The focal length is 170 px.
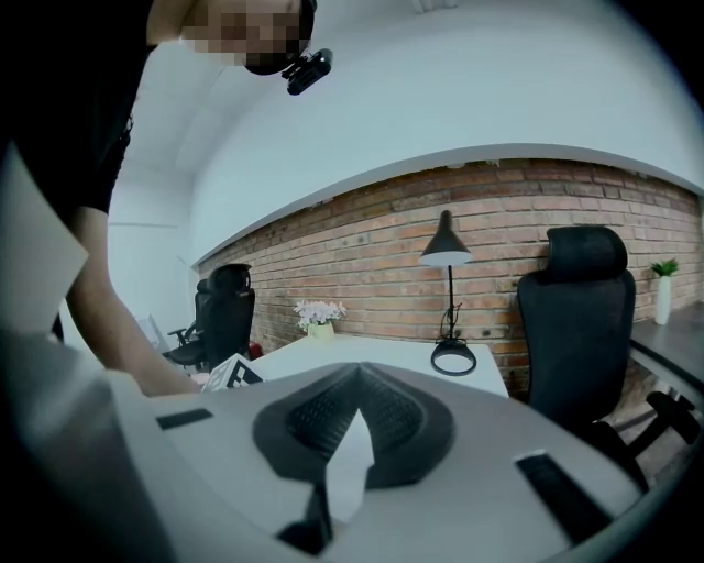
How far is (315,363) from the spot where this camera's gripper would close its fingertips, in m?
0.539

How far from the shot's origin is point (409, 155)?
48.0cm

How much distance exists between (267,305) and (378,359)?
95.3 centimetres

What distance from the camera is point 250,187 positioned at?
3.159 feet

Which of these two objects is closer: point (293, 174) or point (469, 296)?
point (469, 296)

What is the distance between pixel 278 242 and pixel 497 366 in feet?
4.415

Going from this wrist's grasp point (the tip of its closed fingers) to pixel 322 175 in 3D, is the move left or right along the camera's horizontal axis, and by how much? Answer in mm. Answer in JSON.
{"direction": "left", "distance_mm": 137}

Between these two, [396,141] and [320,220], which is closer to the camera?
[396,141]

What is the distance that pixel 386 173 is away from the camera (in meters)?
0.576

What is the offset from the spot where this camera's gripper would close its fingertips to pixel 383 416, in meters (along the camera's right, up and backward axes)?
(0.023, -0.025, 0.028)

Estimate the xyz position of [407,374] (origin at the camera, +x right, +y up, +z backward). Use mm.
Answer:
(31, -56, -89)

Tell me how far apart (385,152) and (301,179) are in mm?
422

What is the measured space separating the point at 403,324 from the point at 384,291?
16.4cm

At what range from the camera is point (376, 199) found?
696 millimetres

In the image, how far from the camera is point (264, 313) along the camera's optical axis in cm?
118.9

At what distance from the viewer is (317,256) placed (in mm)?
883

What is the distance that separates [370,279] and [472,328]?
0.469m

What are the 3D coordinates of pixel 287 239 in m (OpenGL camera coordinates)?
(-0.429, 0.258, -0.991)

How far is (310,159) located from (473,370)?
3.436ft

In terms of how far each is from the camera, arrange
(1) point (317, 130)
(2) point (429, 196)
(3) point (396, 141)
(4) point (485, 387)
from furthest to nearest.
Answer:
(1) point (317, 130) → (2) point (429, 196) → (3) point (396, 141) → (4) point (485, 387)

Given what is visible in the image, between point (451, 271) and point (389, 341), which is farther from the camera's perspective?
point (389, 341)

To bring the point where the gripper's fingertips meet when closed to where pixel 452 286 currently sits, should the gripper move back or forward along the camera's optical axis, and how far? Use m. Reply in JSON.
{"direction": "forward", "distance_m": 0.420}

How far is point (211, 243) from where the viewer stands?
4.693ft

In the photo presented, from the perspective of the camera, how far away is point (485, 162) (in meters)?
0.465

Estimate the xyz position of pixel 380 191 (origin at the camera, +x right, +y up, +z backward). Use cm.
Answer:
(10.9, 39.3, -68.6)

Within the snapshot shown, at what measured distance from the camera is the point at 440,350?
1.688 feet

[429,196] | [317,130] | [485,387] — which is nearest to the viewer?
[485,387]
